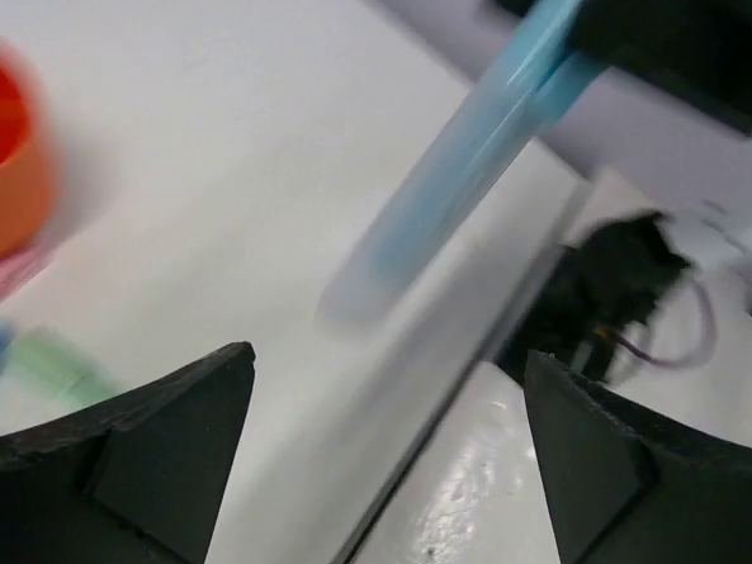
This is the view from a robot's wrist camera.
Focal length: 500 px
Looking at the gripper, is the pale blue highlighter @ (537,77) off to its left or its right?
right
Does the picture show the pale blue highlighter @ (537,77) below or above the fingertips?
above
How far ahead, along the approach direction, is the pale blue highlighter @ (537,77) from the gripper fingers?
3.0 centimetres
